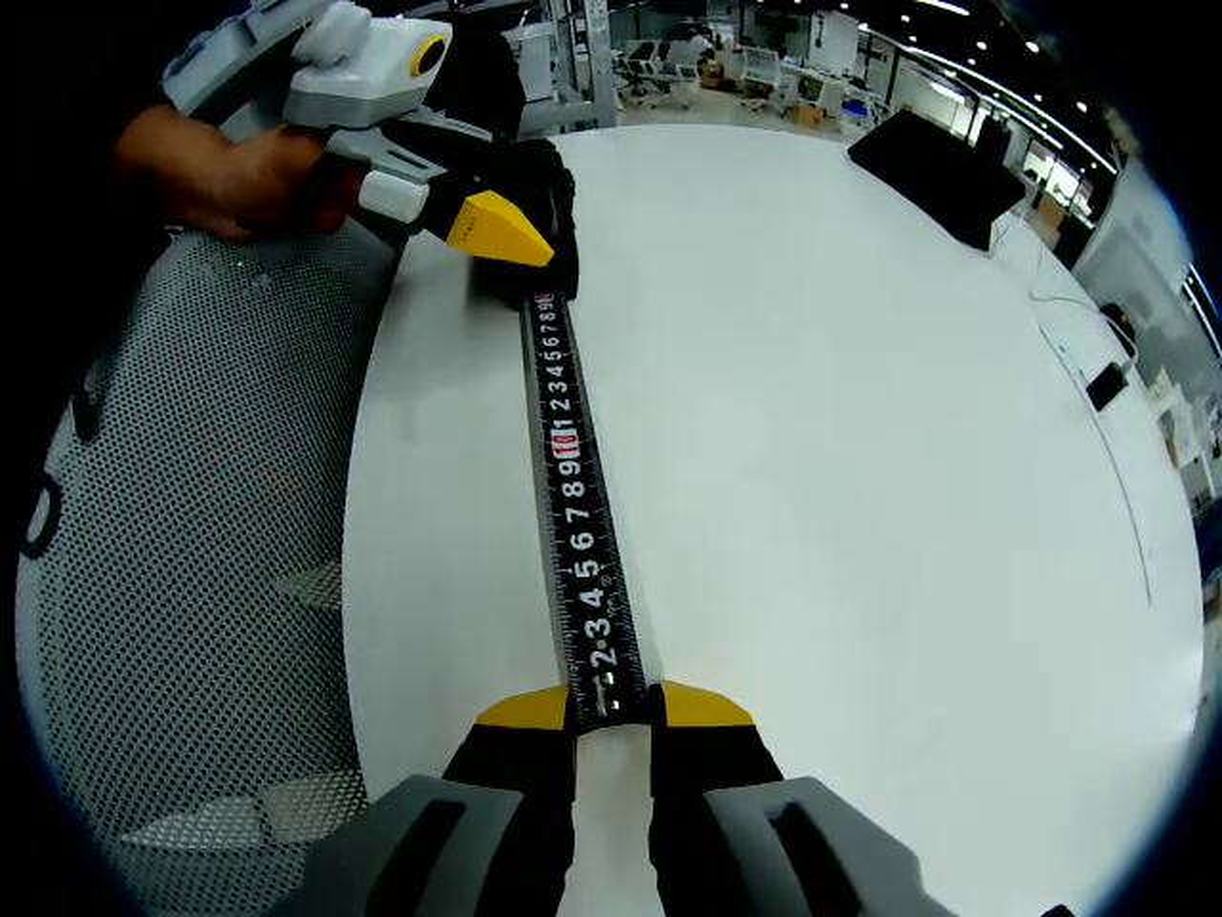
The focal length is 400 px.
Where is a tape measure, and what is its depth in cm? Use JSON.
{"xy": [608, 688], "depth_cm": 10.5}
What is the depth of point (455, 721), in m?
0.123
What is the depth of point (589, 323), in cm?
19.9
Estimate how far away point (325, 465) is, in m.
0.190
